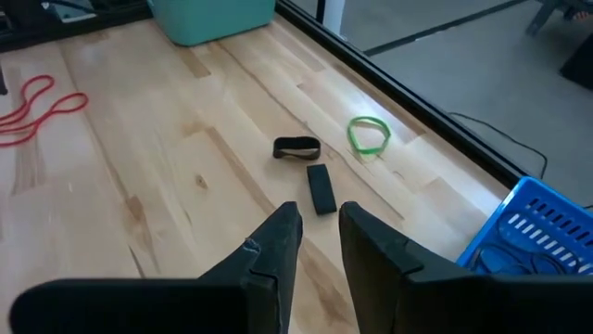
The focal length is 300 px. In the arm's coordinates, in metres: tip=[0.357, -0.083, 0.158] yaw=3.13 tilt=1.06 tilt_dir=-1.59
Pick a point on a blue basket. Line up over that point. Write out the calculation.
Blue basket: at (538, 223)
Where the gripper would land: (303, 324)
Offset right in the picture ≈ 0.219 m
Offset up in the picture ≈ 0.082 m
Picture right, in the arm's axes = (cos(yaw), sin(yaw)) = (cos(3.13), sin(3.13)) = (-1.000, 0.012)
Picture up, in the arm's axes = (-sin(yaw), cos(yaw)) = (-0.012, -1.000)
Move = offset right · picture right + offset up · picture up = 0.219 · (-1.000, 0.012) + 0.082 · (-0.012, -1.000) = (-0.220, -0.079) m
Target = tip + move = (0.357, -0.083) + (-0.220, -0.079) = (0.137, -0.162) m
Distance to move = √((-0.220)² + (-0.079)²) = 0.234 m
Lined up already (within 0.02 m)? 0.234 ≥ 0.02, so no
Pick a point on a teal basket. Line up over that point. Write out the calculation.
Teal basket: at (196, 21)
Where the gripper would land: (303, 324)
Offset right in the picture ≈ -0.155 m
Offset up in the picture ≈ 0.388 m
Picture right, in the arm's axes = (cos(yaw), sin(yaw)) = (cos(3.13), sin(3.13)) = (-1.000, 0.012)
Picture up, in the arm's axes = (-sin(yaw), cos(yaw)) = (-0.012, -1.000)
Move = offset right · picture right + offset up · picture up = -0.155 · (-1.000, 0.012) + 0.388 · (-0.012, -1.000) = (0.150, -0.390) m
Target = tip + move = (0.357, -0.083) + (0.150, -0.390) = (0.507, -0.473) m
Distance to move = √(0.150² + (-0.390)²) = 0.418 m
Lined up already (within 0.02 m)? 0.418 ≥ 0.02, so no
